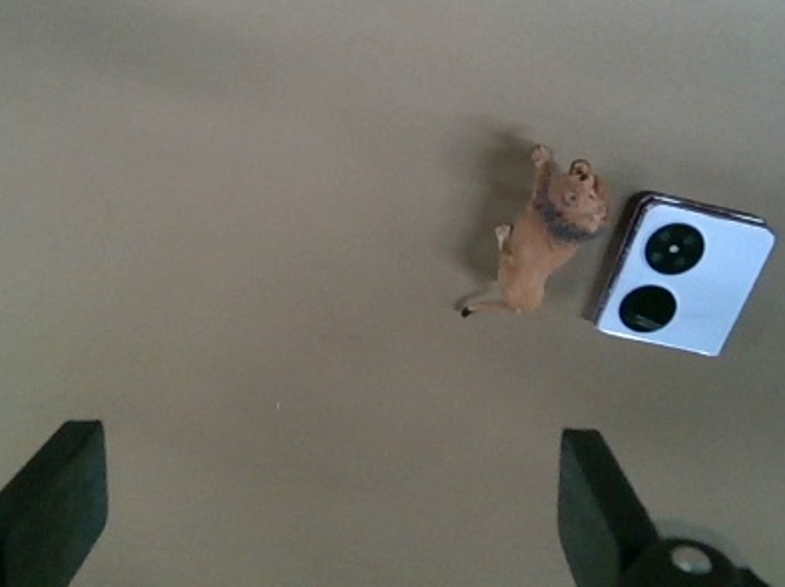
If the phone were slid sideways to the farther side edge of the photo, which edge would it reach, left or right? left
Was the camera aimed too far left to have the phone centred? yes
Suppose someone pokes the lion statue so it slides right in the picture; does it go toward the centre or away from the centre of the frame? away from the centre
